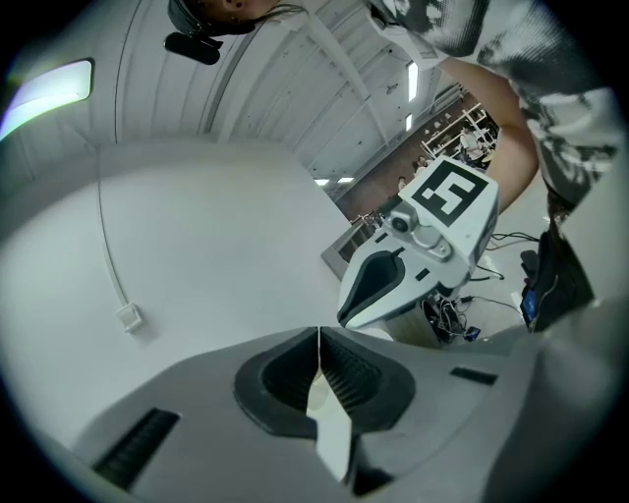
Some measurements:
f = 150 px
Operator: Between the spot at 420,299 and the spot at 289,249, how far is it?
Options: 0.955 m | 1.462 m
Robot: 0.955 m
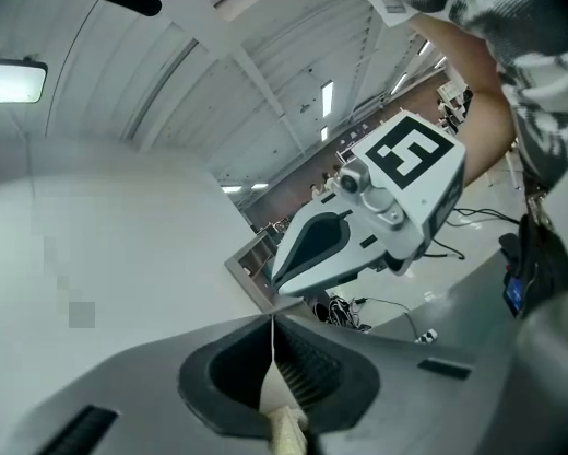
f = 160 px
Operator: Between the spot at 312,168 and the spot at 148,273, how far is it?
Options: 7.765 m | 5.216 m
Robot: 5.216 m
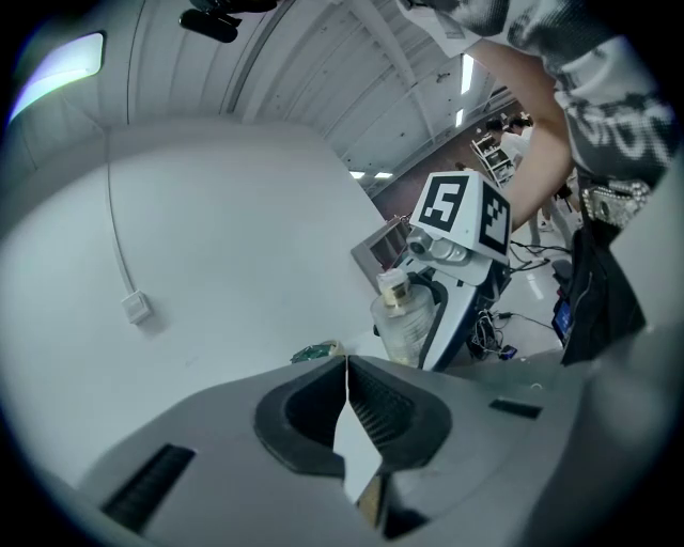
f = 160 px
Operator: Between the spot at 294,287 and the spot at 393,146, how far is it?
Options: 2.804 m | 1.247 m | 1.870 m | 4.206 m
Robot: 4.206 m
